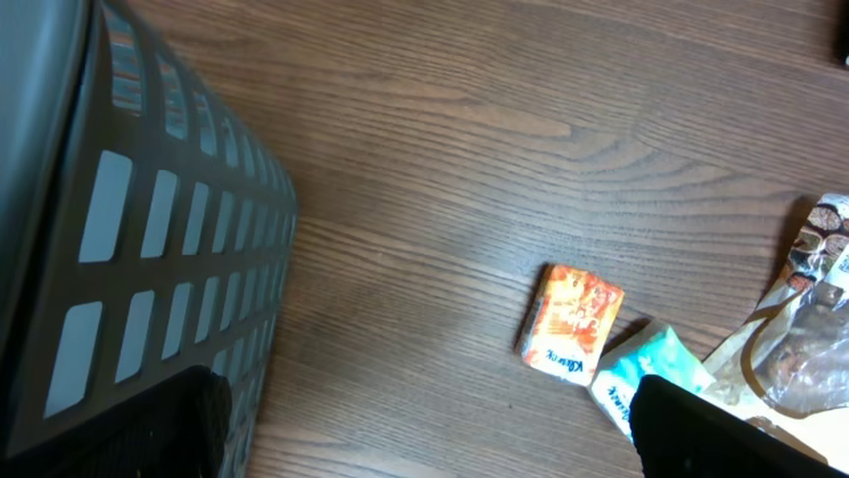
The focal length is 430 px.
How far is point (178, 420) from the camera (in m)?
0.081
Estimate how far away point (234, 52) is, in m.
0.341
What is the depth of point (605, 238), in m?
0.332
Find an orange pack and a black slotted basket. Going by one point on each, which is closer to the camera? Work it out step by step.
Orange pack: at (571, 319), depth ≈ 30.6 cm
Black slotted basket: at (173, 319), depth ≈ 14.6 cm
Comparison: 14.6 < 30.6
Closer to the camera: black slotted basket
